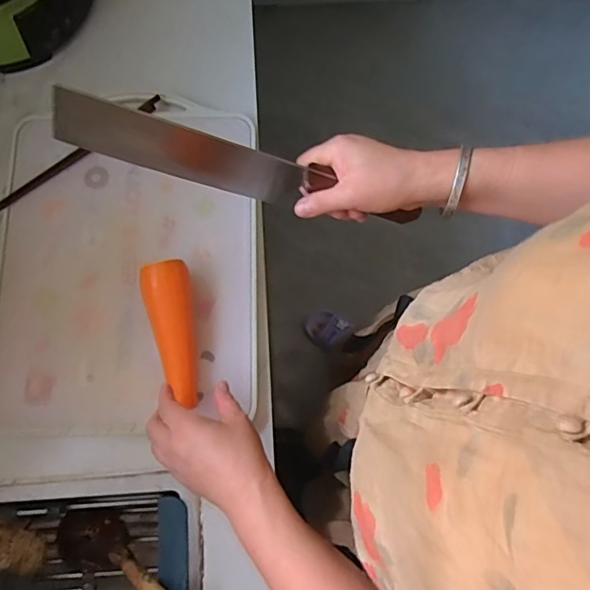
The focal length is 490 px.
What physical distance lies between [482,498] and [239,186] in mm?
336

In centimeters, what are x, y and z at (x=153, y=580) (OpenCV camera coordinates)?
(-15.3, 30.7, 52.9)

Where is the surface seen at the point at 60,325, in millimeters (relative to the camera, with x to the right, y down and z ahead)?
(-282, 37, 581)

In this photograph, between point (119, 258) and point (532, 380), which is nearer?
point (532, 380)

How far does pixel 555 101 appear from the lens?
158.2 cm

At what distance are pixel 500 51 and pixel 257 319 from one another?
1.414 m

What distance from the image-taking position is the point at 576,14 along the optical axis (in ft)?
5.184

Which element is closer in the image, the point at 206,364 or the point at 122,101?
the point at 206,364

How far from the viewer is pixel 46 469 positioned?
1.839 ft

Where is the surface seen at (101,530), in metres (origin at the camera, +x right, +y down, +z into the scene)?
(-0.235, 0.284, 0.590)

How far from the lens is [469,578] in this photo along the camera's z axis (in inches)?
8.64

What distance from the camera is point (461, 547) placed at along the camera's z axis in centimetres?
22.7

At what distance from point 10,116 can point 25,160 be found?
103mm

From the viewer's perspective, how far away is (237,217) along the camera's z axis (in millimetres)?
595

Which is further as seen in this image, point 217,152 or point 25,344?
point 25,344

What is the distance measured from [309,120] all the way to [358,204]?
1224 mm

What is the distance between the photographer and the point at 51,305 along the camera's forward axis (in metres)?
0.586

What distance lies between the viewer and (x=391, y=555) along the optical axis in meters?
0.284

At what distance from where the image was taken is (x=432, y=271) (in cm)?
141.4

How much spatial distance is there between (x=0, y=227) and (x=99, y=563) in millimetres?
434

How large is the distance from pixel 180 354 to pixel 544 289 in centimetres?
38.9

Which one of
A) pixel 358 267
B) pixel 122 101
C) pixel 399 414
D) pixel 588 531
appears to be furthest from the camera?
pixel 358 267

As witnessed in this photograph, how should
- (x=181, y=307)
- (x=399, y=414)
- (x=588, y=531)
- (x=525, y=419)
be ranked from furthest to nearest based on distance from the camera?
(x=181, y=307), (x=399, y=414), (x=525, y=419), (x=588, y=531)
